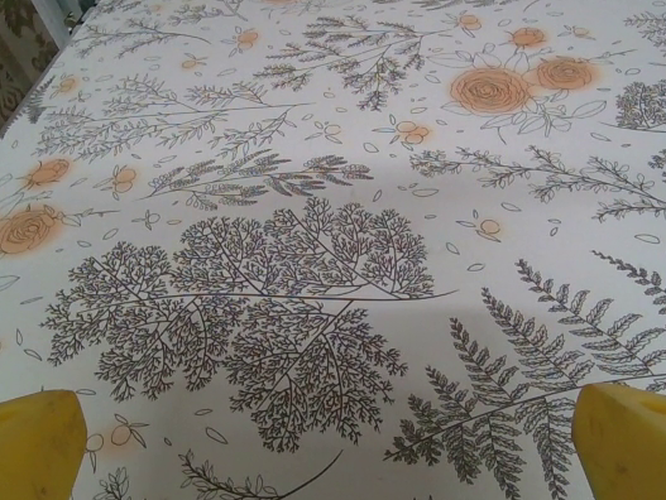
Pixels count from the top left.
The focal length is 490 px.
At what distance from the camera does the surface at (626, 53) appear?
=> Its depth is about 266 mm.
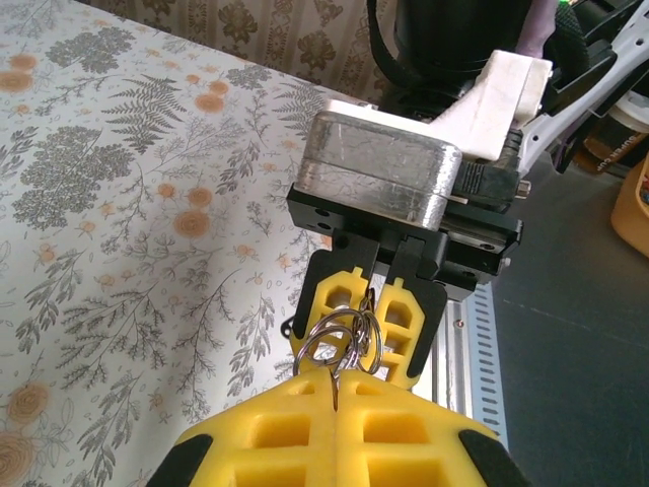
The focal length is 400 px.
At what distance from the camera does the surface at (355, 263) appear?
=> Its depth is about 163 mm.
